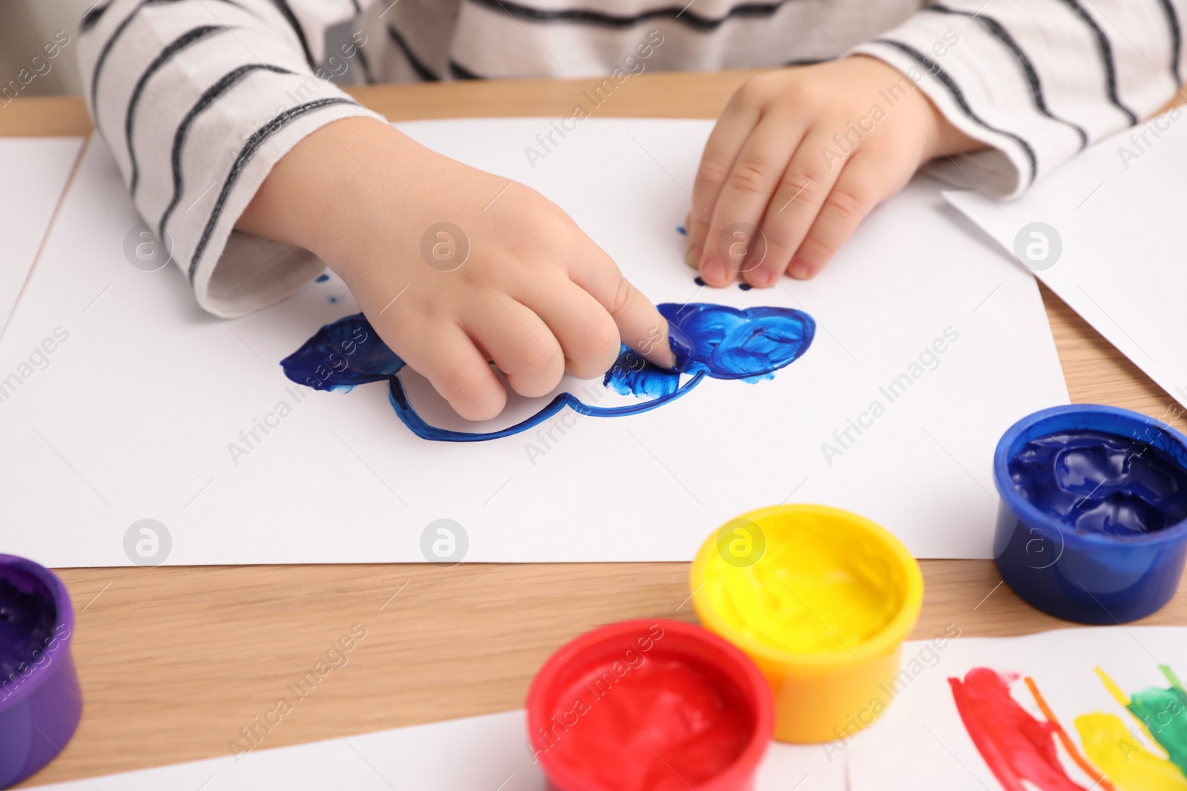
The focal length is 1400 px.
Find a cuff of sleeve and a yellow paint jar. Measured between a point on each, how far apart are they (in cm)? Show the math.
Cuff of sleeve: pixel (251, 256), depth ≈ 44.1 cm
Yellow paint jar: pixel (812, 611), depth ≈ 31.9 cm
Offset in the image plane ≈ 18.3 cm
Depth offset = 44.1 - 31.9 = 12.2 cm
Total distance = √(offset in the image plane² + depth offset²) = √(18.3² + 12.2²) = 22.0 cm
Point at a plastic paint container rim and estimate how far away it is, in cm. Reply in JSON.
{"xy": [832, 657], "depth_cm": 30.2}
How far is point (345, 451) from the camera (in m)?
0.381
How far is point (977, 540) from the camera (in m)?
0.348
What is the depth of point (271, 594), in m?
0.344
